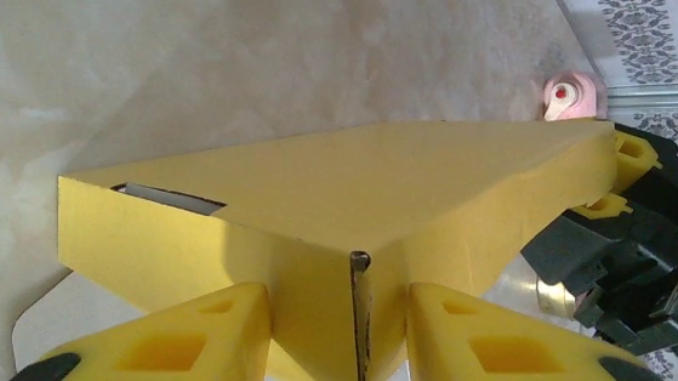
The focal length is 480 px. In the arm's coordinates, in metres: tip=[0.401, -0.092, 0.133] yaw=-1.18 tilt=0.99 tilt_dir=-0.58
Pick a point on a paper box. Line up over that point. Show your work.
Paper box: at (336, 219)
Spot straight below the gripper: (336, 306)
Offset right in the image ~ 0.006 m
Offset up in the image ~ 0.016 m
Image right, in the arm's axes = (cos(yaw), sin(yaw)) = (cos(-1.18), sin(-1.18)) = (0.381, -0.925)
Image up, in the arm's axes = (-sin(yaw), cos(yaw)) = (0.925, 0.381)
Move = offset right * image right + offset up * image up = 0.006 * (0.381, -0.925) + 0.016 * (0.925, 0.381) = (0.017, 0.001) m
New position = tip + move = (0.401, -0.092) + (0.017, 0.001) = (0.418, -0.091) m
Distance to move = sqrt(0.017**2 + 0.001**2) = 0.017 m
Lined up already (within 0.02 m)? 0.017 < 0.02, so yes
